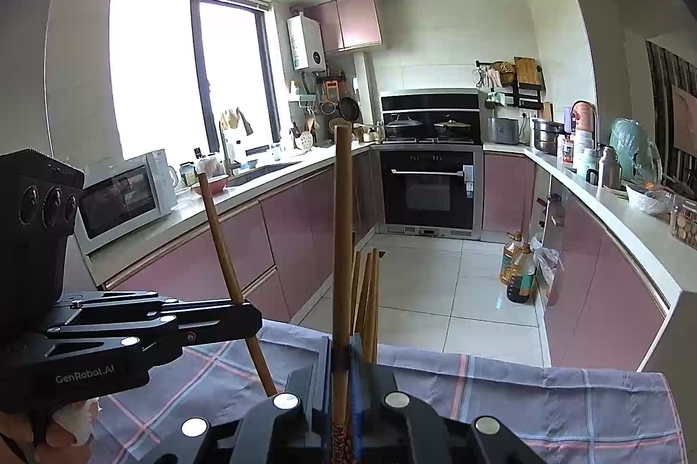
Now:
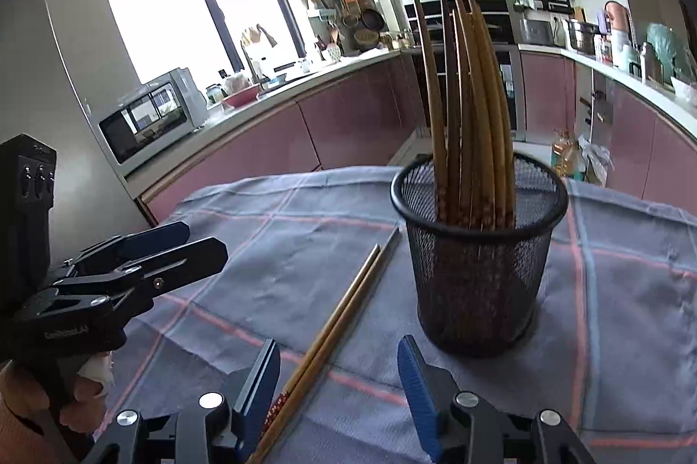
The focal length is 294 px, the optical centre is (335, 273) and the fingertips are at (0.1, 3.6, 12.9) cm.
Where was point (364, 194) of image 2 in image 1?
[289, 358]
